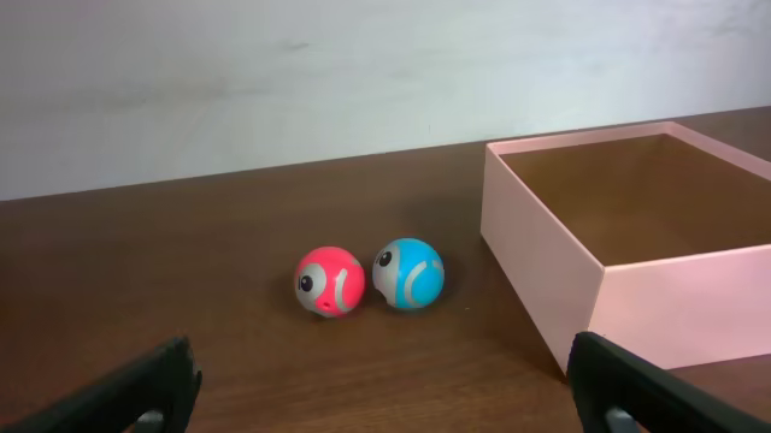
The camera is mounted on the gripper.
How wide is the blue face ball located at (407,268) from the gripper's point of view?
Answer:
~0.057 m
What distance is the blue face ball located at (407,268) from the camera at?
Answer:
~0.302 m
